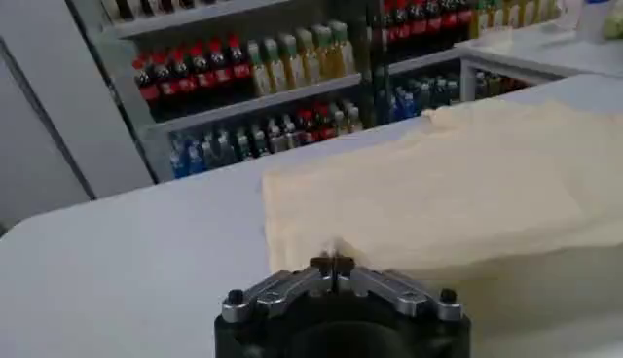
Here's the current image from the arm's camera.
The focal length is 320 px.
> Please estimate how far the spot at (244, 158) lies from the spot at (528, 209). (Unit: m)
1.177 m
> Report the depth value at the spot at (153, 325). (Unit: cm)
32.3 cm
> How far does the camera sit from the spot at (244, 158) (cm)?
140.2 cm
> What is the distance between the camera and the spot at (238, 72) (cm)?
125.4 cm
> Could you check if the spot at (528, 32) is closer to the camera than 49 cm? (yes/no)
no
